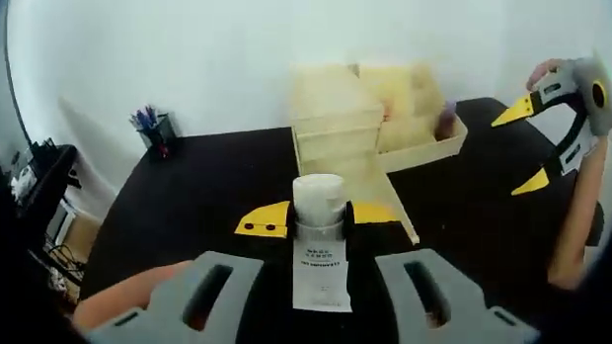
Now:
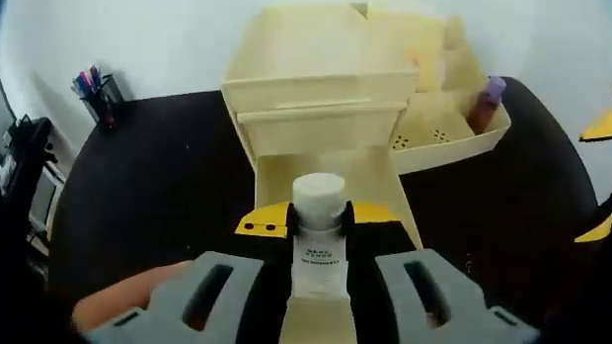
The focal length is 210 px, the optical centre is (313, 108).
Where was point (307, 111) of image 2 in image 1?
[330, 131]
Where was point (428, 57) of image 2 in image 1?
[401, 97]
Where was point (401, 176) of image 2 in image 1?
[389, 174]
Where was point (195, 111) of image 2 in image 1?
[241, 144]
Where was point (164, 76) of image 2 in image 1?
[211, 118]
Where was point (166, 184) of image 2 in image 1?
[227, 191]
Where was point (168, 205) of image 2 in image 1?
[231, 203]
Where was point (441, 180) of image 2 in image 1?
[417, 174]
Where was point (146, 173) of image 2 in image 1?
[208, 186]
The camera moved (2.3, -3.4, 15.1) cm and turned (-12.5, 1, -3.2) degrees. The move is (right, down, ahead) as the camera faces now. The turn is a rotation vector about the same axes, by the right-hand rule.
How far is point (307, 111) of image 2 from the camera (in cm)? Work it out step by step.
Same point in image 1: (330, 131)
Lens distortion: small
With the camera's turn undone = (330, 131) rotated by (12.5, -1, 3.2) degrees = (326, 86)
Shift in y = 86 - 111 = -25 px
Pixels from centre = 86 - 108 = -22 px
Depth = (focal length * move down - pixels from centre * move ahead) / shift = (210 * (-3.4) - (-22) * 15.1) / (-25) = (-714 - (-332.2)) / (-25) = -381.8 / (-25) = 15.3 cm
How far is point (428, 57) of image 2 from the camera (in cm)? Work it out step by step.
Same point in image 1: (401, 97)
Lens distortion: too large to triangulate
Depth ~ 25.0 cm
